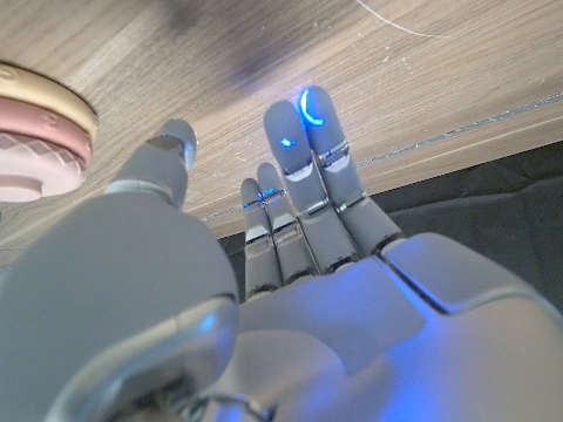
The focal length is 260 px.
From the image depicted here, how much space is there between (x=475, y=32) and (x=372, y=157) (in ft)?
0.715

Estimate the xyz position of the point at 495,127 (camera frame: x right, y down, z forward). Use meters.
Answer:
(0.314, -0.112, 0.371)

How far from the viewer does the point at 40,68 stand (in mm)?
169

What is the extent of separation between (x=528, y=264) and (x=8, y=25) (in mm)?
735

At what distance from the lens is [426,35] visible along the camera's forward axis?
0.190 meters

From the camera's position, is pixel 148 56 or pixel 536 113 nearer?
pixel 148 56

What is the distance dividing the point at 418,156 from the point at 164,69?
399 mm

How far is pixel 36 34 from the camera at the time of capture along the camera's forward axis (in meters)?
0.150

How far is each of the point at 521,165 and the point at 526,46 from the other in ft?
1.381

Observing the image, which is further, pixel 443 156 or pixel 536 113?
pixel 443 156

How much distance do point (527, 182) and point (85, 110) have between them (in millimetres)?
715

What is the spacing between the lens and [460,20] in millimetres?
180

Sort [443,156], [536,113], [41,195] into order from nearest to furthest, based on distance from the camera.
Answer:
[41,195] → [536,113] → [443,156]

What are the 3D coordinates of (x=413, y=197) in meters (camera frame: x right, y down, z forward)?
(0.318, -0.029, 0.617)

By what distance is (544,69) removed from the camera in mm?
253

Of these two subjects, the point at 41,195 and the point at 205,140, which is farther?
the point at 205,140

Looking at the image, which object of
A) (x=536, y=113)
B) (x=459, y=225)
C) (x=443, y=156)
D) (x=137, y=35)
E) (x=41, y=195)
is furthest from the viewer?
(x=459, y=225)

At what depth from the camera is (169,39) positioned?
0.536 feet

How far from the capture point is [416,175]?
550mm

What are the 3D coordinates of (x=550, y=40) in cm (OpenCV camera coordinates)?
(22.8, -13.3, 21.4)

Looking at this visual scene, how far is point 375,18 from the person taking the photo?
0.169 metres

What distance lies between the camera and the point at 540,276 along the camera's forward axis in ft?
1.559

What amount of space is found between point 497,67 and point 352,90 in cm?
14.0
